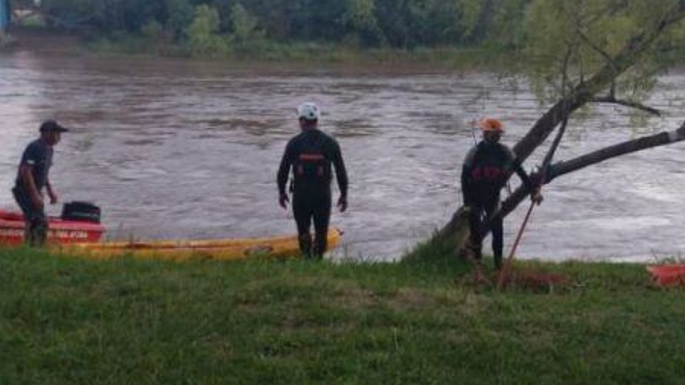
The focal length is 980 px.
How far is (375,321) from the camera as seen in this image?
6.47 metres

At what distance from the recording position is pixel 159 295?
700 centimetres

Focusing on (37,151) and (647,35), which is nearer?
(647,35)

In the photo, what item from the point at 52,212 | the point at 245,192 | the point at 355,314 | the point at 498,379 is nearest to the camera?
the point at 498,379

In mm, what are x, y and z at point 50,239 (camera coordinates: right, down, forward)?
(-3405, 547, 11597)

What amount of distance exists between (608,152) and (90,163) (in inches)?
619

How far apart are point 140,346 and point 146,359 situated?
24 centimetres

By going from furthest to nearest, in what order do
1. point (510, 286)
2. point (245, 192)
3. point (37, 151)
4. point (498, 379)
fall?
1. point (245, 192)
2. point (37, 151)
3. point (510, 286)
4. point (498, 379)

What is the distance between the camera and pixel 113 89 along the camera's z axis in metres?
45.0

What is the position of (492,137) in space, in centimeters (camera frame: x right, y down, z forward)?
(146, -53, 947)

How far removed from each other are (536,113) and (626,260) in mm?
22242

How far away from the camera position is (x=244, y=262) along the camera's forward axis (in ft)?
30.9

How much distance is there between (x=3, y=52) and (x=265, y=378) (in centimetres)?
7830

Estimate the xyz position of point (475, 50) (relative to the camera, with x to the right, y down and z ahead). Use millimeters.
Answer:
(1393, -1480, 10163)

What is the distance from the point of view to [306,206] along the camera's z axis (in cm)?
988

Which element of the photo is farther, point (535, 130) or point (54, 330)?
point (535, 130)

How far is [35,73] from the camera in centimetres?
5524

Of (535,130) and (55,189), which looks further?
(55,189)

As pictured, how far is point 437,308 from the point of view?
6956mm

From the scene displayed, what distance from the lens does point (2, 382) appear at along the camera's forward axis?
5373mm

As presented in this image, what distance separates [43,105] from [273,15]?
39.0 meters

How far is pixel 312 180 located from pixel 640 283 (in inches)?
130

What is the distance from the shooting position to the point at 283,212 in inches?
673
